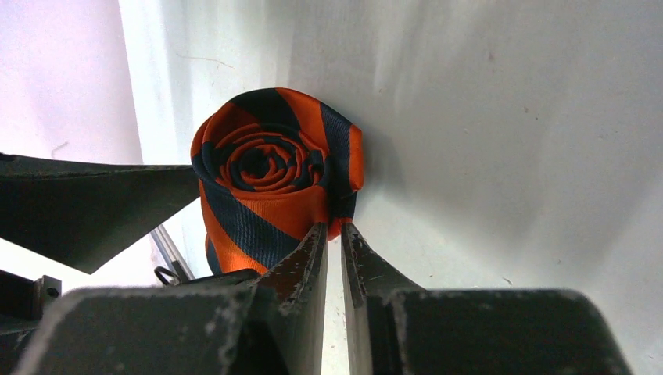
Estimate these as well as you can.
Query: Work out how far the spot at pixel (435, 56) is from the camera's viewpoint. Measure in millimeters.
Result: 121 mm or so.
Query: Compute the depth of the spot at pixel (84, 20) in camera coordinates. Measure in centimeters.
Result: 50.3 cm.
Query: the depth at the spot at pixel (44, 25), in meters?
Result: Its depth is about 0.479 m.
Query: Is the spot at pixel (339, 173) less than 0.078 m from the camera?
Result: No.
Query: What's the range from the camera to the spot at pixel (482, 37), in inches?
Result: Close to 4.2 in.
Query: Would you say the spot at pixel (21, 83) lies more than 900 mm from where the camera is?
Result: No.
